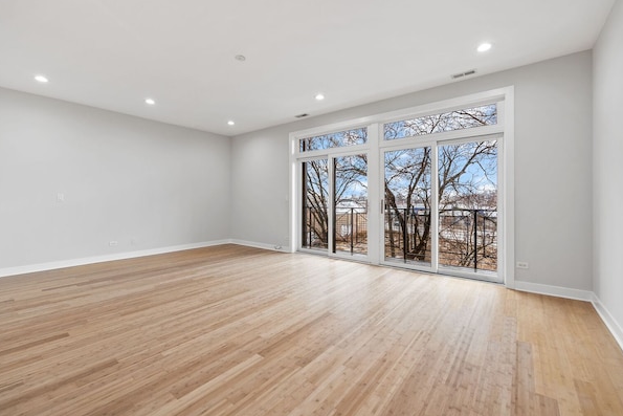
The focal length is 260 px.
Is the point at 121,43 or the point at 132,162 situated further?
the point at 132,162

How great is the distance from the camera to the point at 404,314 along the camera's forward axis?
8.32ft

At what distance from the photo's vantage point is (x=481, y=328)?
7.46ft

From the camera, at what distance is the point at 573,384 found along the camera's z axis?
5.19 ft

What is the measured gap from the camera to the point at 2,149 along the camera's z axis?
3841 millimetres

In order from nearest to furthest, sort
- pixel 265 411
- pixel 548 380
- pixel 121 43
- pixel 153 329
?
1. pixel 265 411
2. pixel 548 380
3. pixel 153 329
4. pixel 121 43

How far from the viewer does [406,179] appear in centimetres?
427

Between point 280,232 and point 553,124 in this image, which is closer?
point 553,124

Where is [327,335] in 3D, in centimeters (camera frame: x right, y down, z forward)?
(13, 104, 214)

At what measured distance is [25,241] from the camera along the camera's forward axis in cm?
404

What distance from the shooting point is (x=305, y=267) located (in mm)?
4317

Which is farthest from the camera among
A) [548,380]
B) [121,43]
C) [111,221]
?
[111,221]

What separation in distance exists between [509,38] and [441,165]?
66.5 inches

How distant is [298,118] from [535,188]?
409 centimetres

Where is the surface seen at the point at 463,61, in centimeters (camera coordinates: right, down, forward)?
(182, -176, 312)

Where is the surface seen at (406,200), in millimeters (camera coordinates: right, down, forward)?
(1562, -122, 4292)

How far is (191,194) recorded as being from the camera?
611 centimetres

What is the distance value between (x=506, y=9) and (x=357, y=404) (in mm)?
3273

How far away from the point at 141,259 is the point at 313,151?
3930 millimetres

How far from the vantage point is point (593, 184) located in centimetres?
281

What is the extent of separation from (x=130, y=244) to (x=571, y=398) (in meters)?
6.24

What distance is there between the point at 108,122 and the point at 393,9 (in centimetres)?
519

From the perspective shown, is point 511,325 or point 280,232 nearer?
point 511,325
